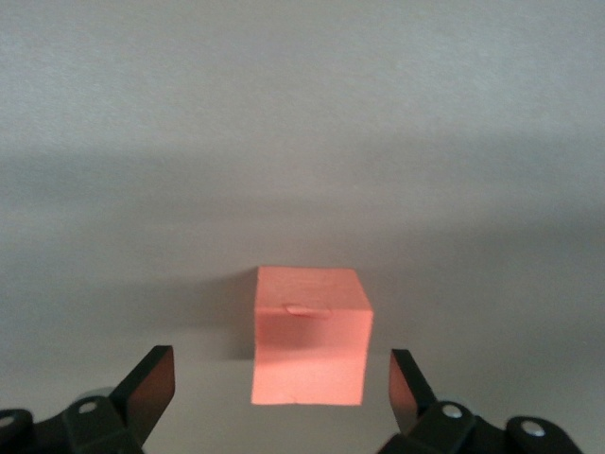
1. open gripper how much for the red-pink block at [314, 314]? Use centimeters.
5.9 centimeters
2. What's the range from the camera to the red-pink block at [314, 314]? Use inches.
Somewhere near 7.3 inches.
